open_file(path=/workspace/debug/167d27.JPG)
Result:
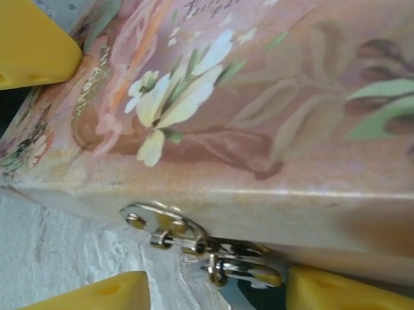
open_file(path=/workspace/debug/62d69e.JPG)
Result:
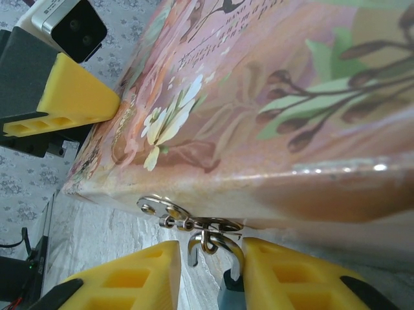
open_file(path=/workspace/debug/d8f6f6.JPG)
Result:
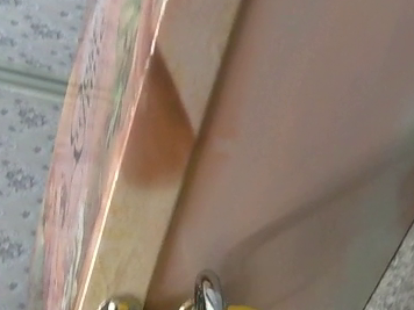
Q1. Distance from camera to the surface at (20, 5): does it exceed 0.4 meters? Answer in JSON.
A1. {"value": true}

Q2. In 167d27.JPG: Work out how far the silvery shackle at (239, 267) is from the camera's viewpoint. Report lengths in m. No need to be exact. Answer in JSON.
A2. {"value_m": 0.08}

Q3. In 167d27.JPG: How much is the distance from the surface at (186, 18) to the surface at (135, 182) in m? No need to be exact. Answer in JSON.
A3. {"value_m": 0.04}

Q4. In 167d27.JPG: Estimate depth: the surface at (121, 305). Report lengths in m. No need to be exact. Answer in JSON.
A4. {"value_m": 0.07}

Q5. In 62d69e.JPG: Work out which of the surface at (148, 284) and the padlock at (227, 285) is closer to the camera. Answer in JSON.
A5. {"value": "surface at (148, 284)"}

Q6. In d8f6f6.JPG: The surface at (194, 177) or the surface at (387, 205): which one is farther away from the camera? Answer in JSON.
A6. {"value": "surface at (387, 205)"}

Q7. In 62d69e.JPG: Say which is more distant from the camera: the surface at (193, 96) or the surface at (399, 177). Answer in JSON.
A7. {"value": "surface at (193, 96)"}

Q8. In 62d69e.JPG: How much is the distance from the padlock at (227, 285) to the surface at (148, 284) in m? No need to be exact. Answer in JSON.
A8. {"value_m": 0.03}

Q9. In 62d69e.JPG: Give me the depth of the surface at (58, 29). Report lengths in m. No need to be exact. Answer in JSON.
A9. {"value_m": 0.19}

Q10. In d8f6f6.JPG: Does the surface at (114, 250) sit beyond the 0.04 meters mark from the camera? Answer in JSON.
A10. {"value": true}

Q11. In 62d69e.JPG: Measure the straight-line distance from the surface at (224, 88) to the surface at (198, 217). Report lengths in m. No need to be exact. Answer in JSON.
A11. {"value_m": 0.04}

